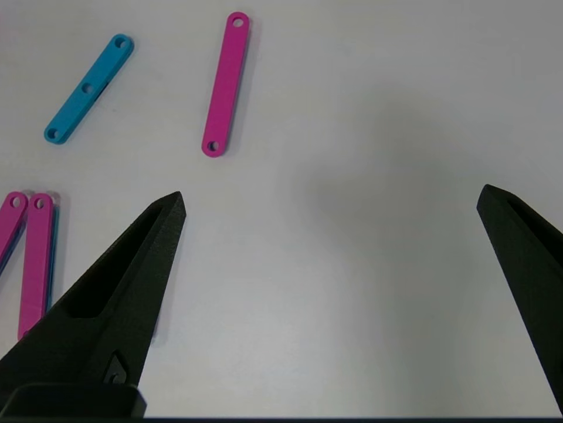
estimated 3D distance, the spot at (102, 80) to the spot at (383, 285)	30.4 centimeters
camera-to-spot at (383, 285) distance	30.9 centimeters
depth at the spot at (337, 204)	32.2 centimeters
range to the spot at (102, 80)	35.0 centimeters
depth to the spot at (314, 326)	31.2 centimeters
